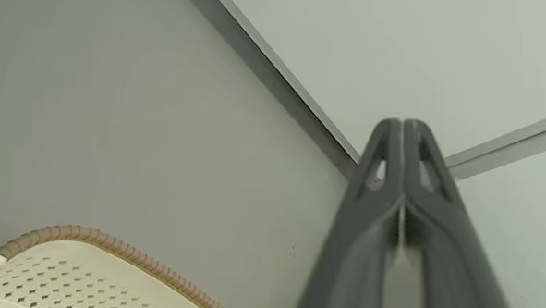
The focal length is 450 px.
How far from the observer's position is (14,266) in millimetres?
436

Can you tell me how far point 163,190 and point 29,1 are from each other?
29.2 cm

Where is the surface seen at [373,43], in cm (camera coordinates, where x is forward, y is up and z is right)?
(78.0, 19.5, 17.6)

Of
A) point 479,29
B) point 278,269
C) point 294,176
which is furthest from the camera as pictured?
point 294,176

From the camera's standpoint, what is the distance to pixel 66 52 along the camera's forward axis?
25.35 inches

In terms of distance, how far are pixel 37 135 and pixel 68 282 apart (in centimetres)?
19.5

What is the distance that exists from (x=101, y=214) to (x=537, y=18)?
0.69m

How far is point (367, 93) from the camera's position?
85.5cm

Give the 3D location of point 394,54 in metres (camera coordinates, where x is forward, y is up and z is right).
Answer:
(0.783, 0.179, 0.214)

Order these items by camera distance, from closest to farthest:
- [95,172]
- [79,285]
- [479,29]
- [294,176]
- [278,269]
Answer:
[79,285] < [95,172] < [479,29] < [278,269] < [294,176]

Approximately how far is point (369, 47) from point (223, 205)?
1.190 feet

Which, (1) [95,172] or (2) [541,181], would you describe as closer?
(1) [95,172]

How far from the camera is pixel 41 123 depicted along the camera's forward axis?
59.4 centimetres

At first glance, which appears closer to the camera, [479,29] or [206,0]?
[479,29]

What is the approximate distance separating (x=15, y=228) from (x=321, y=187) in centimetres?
54.5

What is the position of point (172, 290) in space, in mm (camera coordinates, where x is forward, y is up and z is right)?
(474, -128, -90)

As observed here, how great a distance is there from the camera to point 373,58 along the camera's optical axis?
80.1cm

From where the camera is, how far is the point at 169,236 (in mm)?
666

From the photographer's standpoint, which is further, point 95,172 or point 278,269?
point 278,269

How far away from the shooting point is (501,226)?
0.99m

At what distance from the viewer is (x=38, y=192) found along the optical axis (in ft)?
1.87

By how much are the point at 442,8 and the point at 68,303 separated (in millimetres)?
635

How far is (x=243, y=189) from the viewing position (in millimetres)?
795
